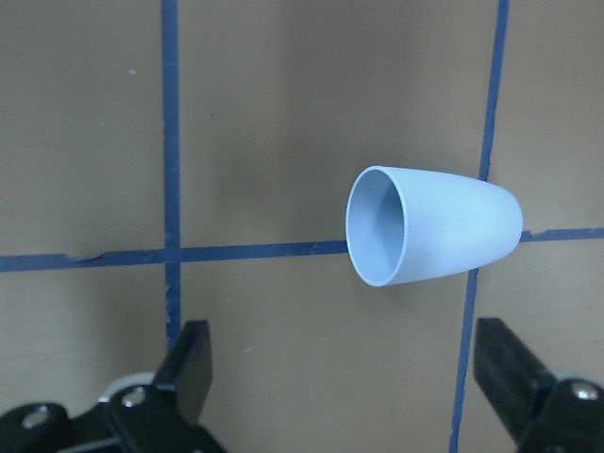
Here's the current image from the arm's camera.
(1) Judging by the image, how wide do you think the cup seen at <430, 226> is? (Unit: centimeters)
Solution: 7 cm
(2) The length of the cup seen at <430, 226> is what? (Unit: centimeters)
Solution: 12 cm
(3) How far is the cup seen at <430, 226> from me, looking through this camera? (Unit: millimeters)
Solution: 256 mm
